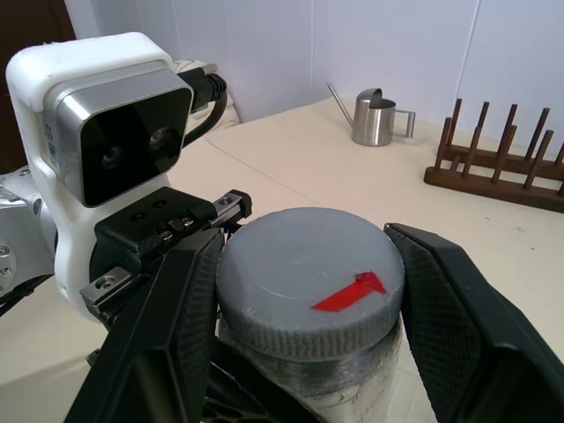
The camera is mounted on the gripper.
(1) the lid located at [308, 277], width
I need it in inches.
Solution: 1.7 in.
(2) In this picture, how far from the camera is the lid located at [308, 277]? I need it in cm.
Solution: 8.3 cm.
